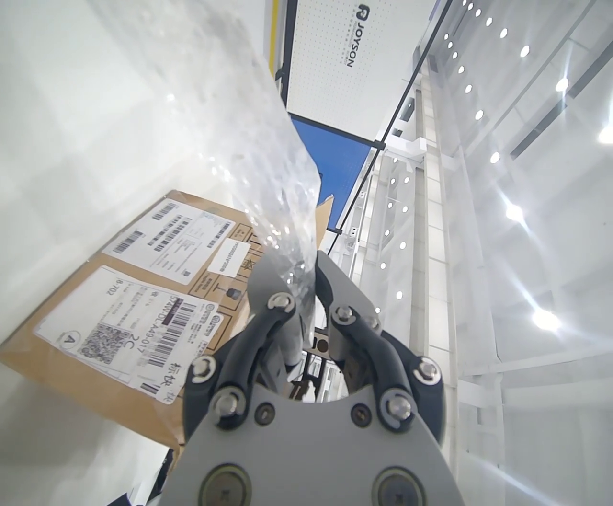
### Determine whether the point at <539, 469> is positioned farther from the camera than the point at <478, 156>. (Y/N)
N

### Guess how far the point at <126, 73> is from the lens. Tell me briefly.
The camera is 0.18 m from the point at <126, 73>.

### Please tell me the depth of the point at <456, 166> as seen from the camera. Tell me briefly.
I'd estimate 6.10 m.

